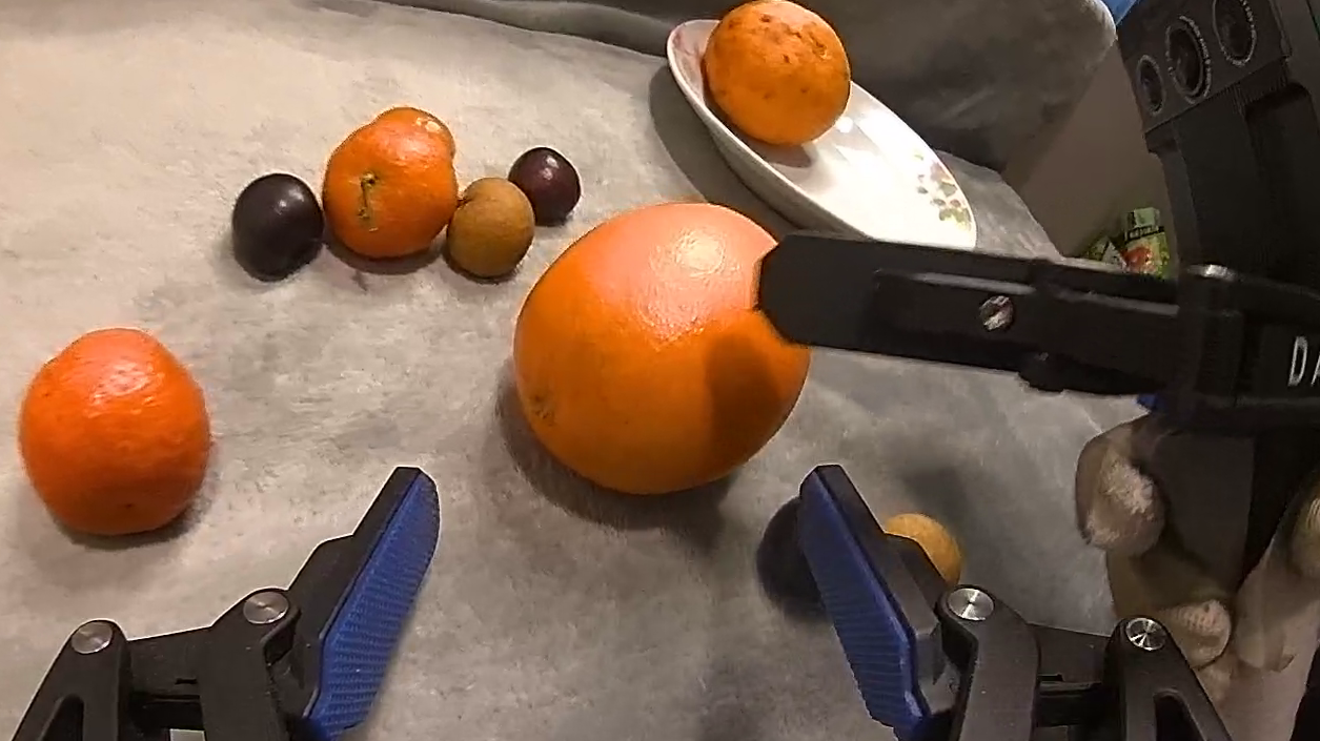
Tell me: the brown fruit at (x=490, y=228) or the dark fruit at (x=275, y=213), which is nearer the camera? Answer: dark fruit
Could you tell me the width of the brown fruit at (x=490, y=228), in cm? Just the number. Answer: 2.3
